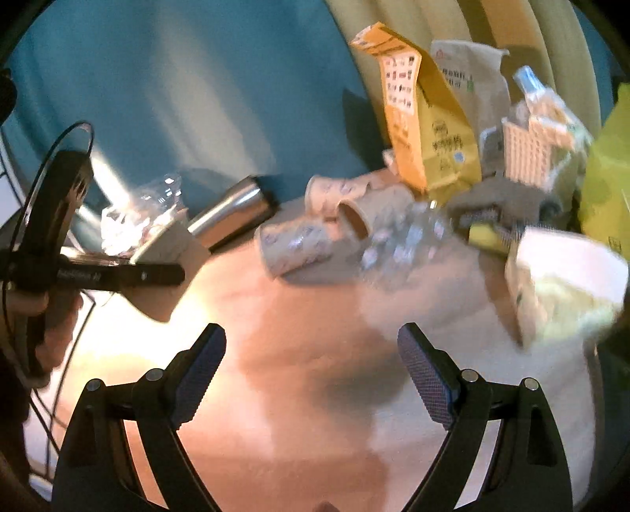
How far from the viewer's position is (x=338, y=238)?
33.7 cm

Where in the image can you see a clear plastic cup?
(397, 240)

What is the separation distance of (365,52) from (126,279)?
46.7cm

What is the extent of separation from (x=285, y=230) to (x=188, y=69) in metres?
0.36

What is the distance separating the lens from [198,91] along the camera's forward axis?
12.97 inches

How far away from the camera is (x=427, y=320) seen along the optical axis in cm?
20.6

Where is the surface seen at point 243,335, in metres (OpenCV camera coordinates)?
(-0.080, 0.091, 0.271)

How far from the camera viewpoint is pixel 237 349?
25.8 cm

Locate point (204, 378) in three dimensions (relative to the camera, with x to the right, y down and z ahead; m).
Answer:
(-0.044, 0.049, 0.084)

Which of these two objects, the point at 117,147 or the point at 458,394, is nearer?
the point at 458,394

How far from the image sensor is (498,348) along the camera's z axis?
0.15 meters

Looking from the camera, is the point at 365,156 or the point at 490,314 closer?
the point at 490,314

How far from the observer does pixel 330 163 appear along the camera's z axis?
0.45 metres

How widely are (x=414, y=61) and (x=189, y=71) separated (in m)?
0.37

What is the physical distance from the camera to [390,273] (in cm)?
26.3

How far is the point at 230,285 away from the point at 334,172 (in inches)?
11.54

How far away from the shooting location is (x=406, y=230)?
0.21m
